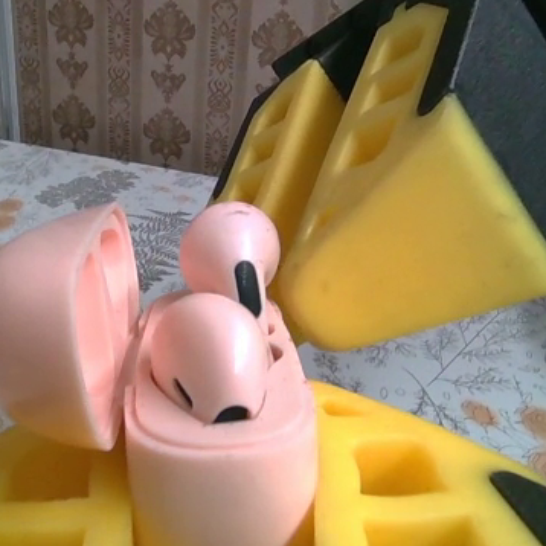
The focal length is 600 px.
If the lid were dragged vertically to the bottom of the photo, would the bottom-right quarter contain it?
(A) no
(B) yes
(A)
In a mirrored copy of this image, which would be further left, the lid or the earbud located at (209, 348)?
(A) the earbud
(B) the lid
(A)
